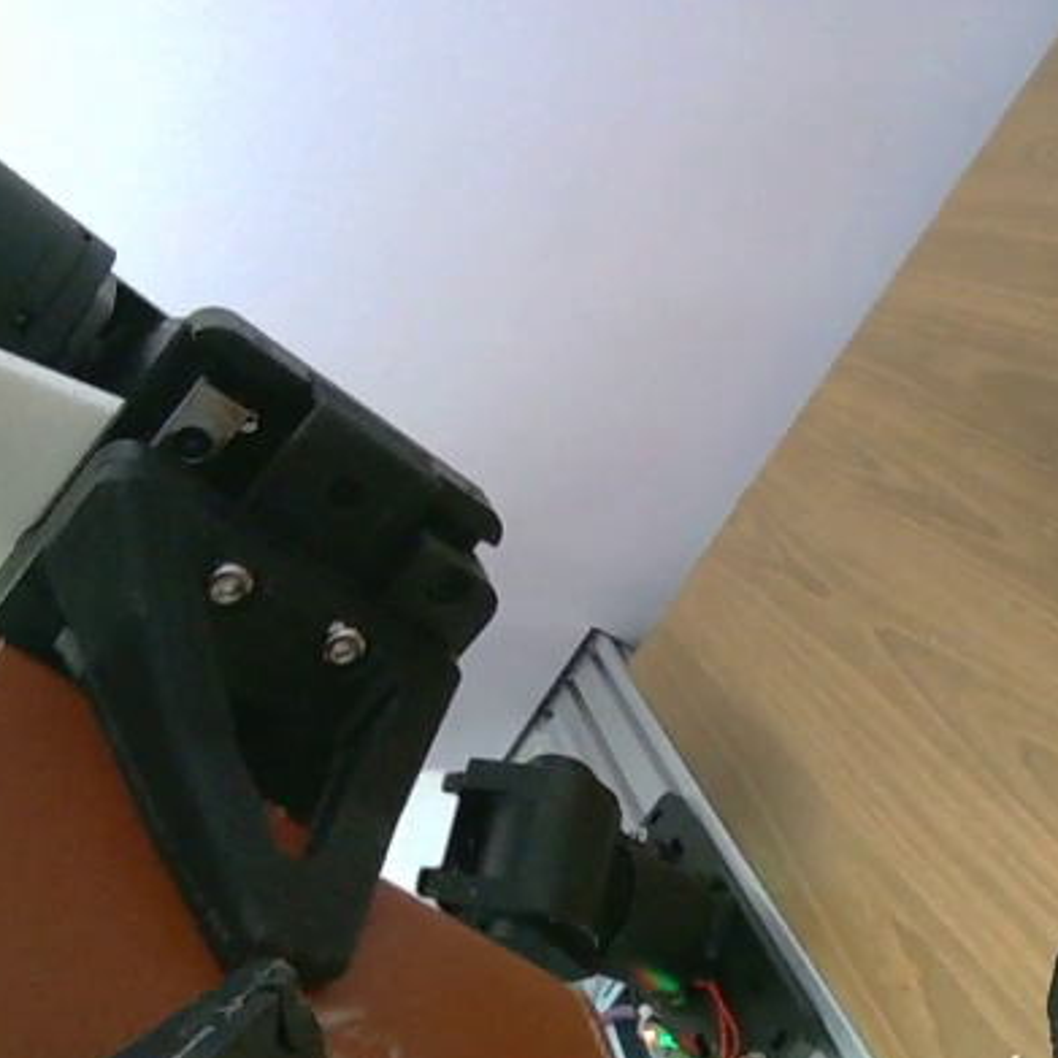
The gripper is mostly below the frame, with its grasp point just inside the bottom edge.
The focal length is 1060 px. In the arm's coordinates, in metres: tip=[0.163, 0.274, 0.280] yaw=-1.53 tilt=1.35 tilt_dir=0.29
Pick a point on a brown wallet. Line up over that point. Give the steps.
Brown wallet: pixel (4, 926)
Going straight down, the gripper lands: right of the picture
Error right in the picture ≈ -0.041 m
Error up in the picture ≈ 0.008 m
Picture right, in the arm's axes = (cos(yaw), sin(yaw)) = (cos(-1.53), sin(-1.53)) = (0.041, -0.999)
Picture up, in the arm's axes = (-sin(yaw), cos(yaw)) = (0.999, 0.041)
Move = error right × picture right + error up × picture up = -0.041 × (0.041, -0.999) + 0.008 × (0.999, 0.041) = (0.006, 0.041) m
Target = tip + move = (0.163, 0.274) + (0.006, 0.041) = (0.169, 0.315) m
Distance to move = √(0.006² + 0.041²) = 0.041 m
Lined up before the move (within 0.02 m)? 0.041 ≥ 0.02, so no
